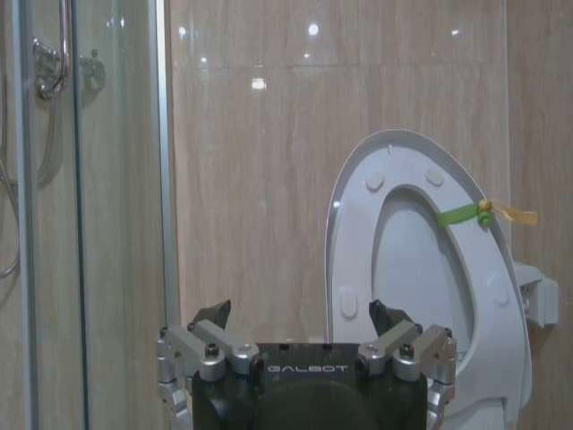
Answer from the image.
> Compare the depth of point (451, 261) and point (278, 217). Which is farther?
point (278, 217)
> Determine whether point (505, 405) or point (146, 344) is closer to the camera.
point (505, 405)
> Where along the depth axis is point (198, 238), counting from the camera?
approx. 92 centimeters
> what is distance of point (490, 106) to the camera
approx. 94 centimeters
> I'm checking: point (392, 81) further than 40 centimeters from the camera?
yes
